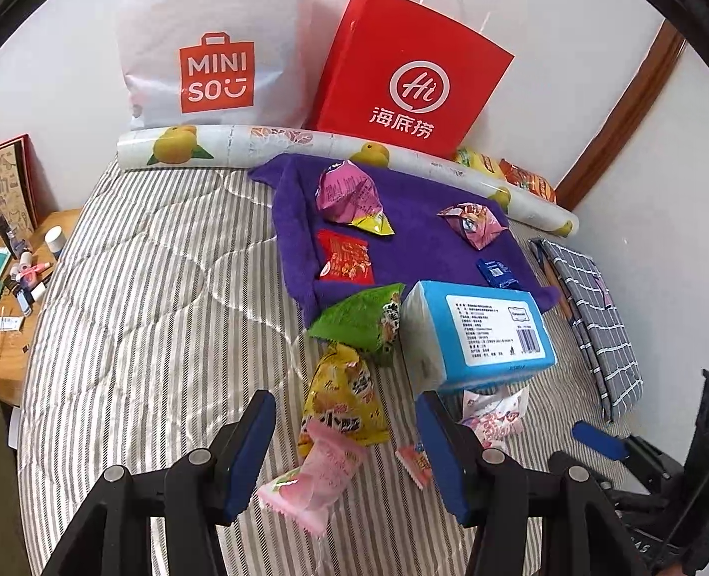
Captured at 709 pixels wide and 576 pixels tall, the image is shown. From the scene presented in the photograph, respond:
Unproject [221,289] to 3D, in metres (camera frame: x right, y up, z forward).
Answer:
(-0.118, 0.000, 0.254)

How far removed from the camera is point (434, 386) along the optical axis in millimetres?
224

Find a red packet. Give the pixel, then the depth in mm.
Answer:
[344,261], 278 mm

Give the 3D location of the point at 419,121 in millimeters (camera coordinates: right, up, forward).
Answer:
(96, 246, 397)

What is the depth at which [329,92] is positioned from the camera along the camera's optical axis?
347 mm

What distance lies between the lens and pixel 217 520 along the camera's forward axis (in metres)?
0.06

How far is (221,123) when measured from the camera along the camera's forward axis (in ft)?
1.02

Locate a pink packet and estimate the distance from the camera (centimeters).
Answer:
(313, 480), 16.3 centimeters

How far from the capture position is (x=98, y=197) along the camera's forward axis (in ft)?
0.86

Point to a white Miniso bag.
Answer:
(216, 56)

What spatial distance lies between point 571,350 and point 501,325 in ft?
0.80

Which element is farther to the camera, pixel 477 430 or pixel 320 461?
pixel 477 430

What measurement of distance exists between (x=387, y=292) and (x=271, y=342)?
0.10 meters

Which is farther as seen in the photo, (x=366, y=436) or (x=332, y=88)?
(x=332, y=88)

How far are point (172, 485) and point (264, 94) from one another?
37.8 cm

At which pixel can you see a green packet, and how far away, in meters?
(361, 321), 0.215 meters

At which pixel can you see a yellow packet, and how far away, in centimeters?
(344, 400), 19.1 centimeters

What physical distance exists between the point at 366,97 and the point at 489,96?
188 mm

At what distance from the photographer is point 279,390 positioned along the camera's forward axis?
219 millimetres

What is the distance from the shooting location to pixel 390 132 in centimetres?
41.2

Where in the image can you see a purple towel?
[411,221]

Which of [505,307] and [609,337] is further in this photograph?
[609,337]

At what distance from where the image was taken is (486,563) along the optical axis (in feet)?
0.12
